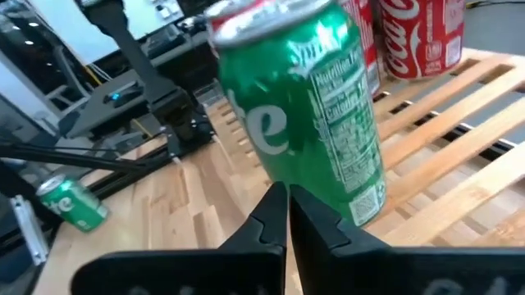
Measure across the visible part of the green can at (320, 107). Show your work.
True size ≈ 6.5 cm
Opposite edges: (240, 122), (370, 99)
Size in pixels = √((370 - 240)² + (122 - 99)²) = 132 px
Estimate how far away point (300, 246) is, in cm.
8.3
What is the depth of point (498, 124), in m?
0.181
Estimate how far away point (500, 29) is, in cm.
205.5
